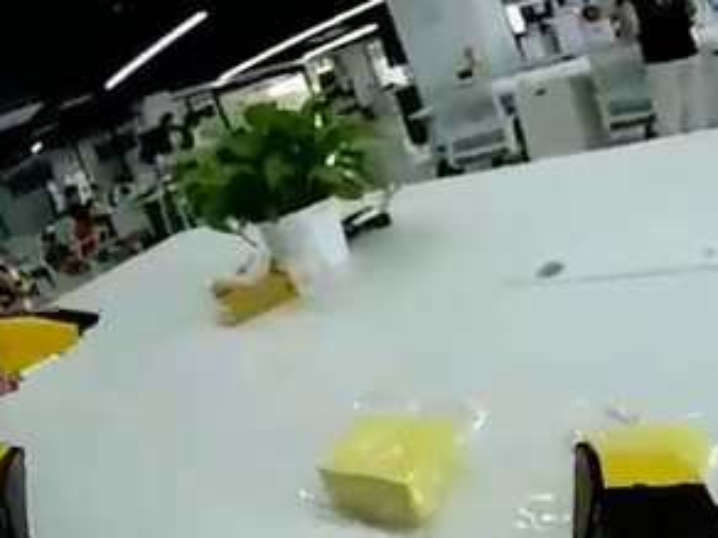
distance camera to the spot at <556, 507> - 0.307 m
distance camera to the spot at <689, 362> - 0.374 m
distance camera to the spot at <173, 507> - 0.430 m
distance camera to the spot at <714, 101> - 2.387 m
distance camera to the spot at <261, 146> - 0.841 m
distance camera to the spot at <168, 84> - 5.158 m
